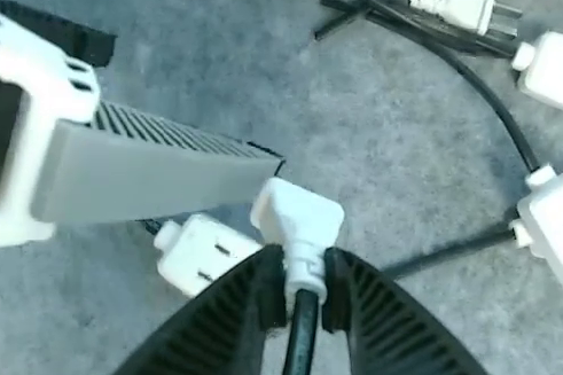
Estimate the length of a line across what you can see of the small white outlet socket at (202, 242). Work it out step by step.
Real size ≈ 3.0 cm
Endpoints: (160, 273), (226, 226)
Apparent size = √((226 − 160)² + (273 − 226)²) = 81 px
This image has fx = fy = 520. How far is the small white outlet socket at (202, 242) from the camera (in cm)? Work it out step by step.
Depth = focal length × real size / apparent size = 520 × 3.0 / 81 = 19.3 cm
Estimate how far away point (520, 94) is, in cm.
25.1
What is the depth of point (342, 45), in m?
0.24
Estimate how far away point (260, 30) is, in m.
0.24
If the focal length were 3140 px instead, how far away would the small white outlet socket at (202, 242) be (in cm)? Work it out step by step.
Depth = focal length × real size / apparent size = 3140 × 3.0 / 81 = 116.3 cm
